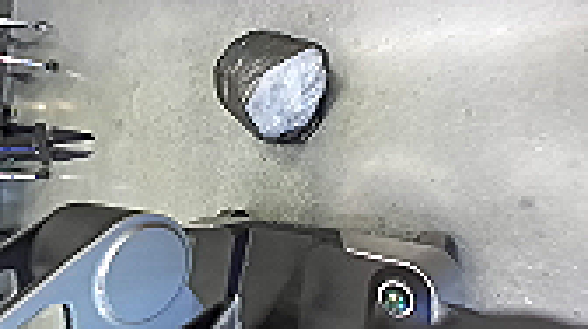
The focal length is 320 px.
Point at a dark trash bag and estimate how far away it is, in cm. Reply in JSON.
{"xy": [271, 64], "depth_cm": 73.5}
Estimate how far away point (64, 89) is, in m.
1.910
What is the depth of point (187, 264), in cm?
36.6
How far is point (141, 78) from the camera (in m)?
1.440
